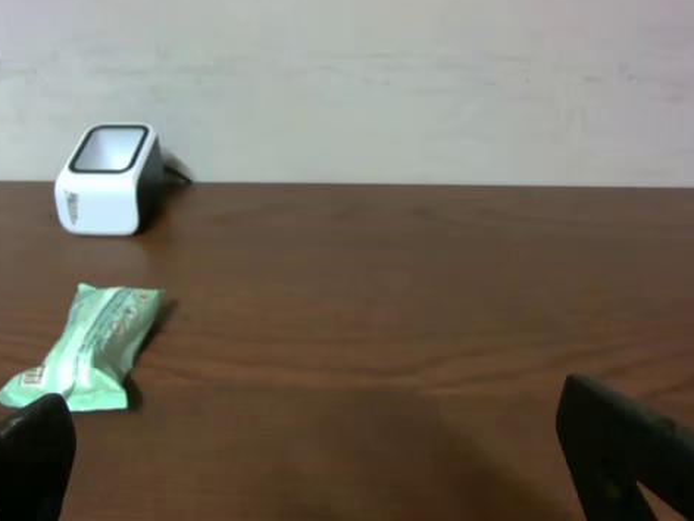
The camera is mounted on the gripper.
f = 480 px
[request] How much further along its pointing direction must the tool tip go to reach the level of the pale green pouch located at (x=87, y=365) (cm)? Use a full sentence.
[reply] The axial distance from the jaws to the pale green pouch located at (x=87, y=365) is 15.8cm.
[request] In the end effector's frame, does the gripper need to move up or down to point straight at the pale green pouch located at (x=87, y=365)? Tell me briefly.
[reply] You'd move down.
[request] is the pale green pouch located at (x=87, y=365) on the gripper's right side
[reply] No.
